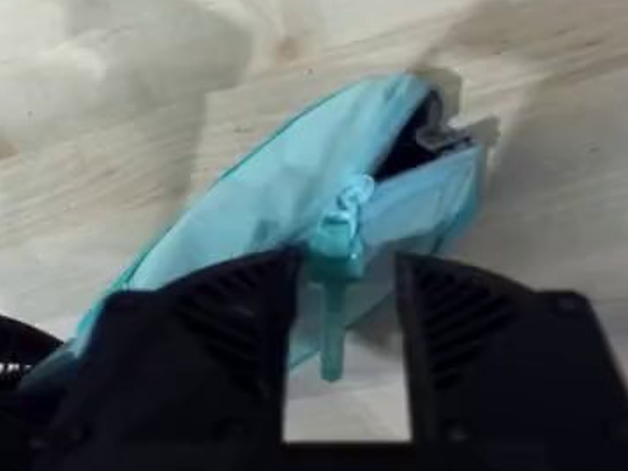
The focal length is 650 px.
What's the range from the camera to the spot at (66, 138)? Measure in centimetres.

about 34.0 cm

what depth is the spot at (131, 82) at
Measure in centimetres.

about 32.3 cm

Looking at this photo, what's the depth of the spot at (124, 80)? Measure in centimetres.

about 32.4 cm

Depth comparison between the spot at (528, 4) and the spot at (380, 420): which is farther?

the spot at (380, 420)

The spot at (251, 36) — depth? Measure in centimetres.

about 30.0 cm

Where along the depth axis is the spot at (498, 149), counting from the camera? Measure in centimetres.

about 27.7 cm

